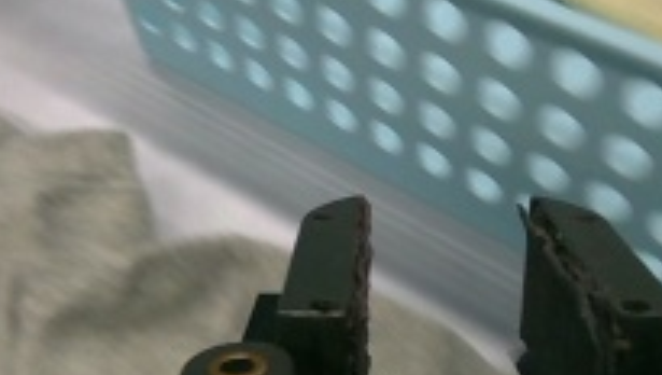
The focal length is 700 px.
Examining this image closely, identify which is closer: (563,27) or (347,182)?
(563,27)

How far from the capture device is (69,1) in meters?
0.272

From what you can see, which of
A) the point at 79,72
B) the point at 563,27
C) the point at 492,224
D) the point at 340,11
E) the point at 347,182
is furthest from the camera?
the point at 79,72

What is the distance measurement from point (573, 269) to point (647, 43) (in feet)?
0.181

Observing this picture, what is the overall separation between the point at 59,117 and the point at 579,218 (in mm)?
181

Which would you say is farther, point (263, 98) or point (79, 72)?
point (79, 72)

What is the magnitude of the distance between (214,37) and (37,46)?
0.083 m

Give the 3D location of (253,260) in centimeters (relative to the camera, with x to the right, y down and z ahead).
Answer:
(-2.0, 1.9, 18.6)

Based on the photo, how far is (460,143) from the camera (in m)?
0.172

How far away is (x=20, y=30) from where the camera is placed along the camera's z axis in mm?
262

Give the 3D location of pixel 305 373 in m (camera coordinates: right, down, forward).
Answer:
(-0.003, 0.020, 0.077)

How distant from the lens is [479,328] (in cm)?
17.7

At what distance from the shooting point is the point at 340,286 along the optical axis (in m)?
0.082

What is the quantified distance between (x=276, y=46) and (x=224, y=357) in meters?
0.132

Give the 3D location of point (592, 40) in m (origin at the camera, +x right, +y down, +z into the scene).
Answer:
(0.047, -0.026, 0.124)

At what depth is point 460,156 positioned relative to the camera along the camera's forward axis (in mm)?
176

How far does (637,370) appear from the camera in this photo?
73 mm

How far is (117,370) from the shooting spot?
17.0 centimetres

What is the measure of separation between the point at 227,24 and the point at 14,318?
95 mm

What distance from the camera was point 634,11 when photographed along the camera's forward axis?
0.242m

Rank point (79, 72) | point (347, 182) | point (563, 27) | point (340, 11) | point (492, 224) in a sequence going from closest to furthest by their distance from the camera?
point (563, 27), point (340, 11), point (492, 224), point (347, 182), point (79, 72)

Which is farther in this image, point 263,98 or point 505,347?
point 263,98
